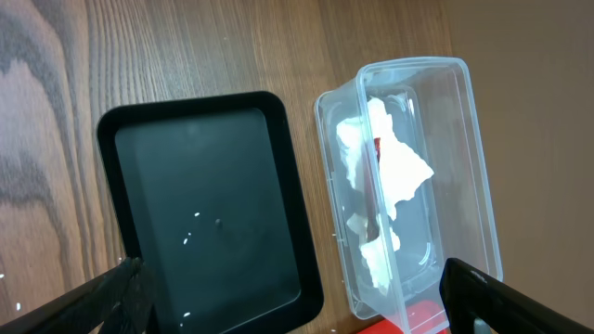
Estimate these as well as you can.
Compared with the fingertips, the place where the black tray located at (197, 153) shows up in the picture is higher.
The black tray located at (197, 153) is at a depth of 33.9 cm.
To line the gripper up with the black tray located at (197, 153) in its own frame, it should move 11.3 cm to the left and 6.3 cm down.
